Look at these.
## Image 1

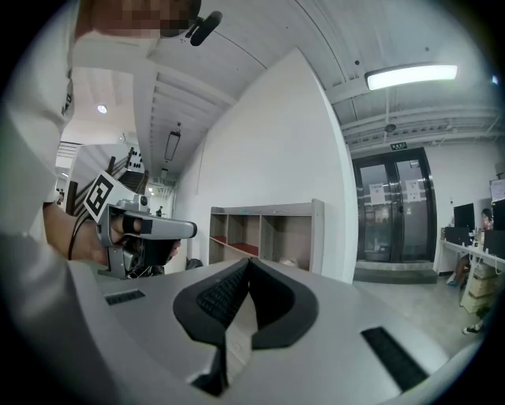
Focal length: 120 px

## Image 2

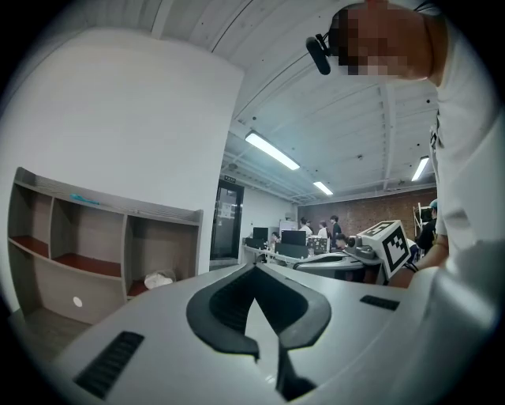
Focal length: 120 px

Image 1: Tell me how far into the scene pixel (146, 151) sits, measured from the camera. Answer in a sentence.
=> The camera is 246 centimeters from pixel (146, 151).
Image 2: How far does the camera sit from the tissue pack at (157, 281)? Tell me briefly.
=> Estimated at 31 centimeters.
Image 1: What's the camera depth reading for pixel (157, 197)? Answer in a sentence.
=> I'd estimate 485 centimeters.
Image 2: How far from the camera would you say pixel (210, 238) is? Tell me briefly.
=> Somewhere near 56 centimeters.
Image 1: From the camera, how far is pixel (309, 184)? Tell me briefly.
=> About 56 centimeters from the camera.
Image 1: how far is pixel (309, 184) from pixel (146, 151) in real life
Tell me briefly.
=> Somewhere around 392 centimeters.
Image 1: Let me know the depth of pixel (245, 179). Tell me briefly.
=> Around 94 centimeters.
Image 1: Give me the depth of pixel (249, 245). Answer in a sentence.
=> The camera is 77 centimeters from pixel (249, 245).
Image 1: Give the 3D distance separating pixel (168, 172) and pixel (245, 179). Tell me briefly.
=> Roughly 480 centimeters in a straight line.
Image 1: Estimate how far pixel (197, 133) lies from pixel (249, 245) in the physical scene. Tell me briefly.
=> 250 centimeters
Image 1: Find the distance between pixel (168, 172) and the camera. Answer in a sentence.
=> It's roughly 418 centimeters from the lens.
